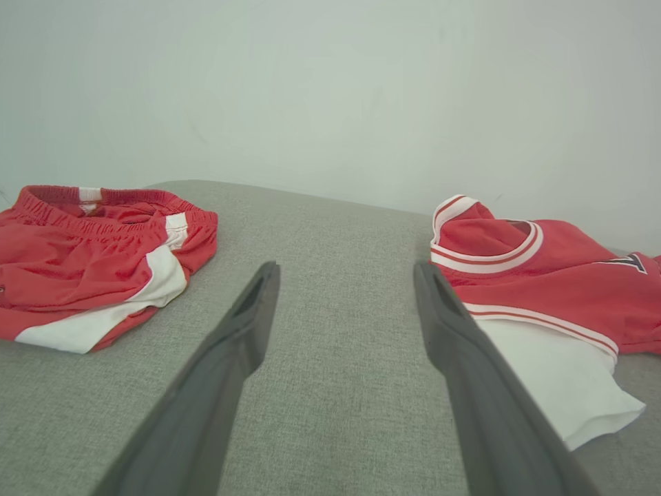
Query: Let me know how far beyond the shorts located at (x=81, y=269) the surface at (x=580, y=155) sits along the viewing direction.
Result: 31.4 centimeters.
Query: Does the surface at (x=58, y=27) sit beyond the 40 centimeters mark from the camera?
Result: Yes.
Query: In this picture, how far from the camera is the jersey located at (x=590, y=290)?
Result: 26.7 centimeters.
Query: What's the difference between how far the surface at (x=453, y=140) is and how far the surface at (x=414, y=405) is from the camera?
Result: 37.6 centimeters.
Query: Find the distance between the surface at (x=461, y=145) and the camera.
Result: 58.4 centimeters.
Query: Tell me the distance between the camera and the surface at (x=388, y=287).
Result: 29.9 centimeters.
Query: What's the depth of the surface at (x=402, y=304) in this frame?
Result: 28.1 centimeters.
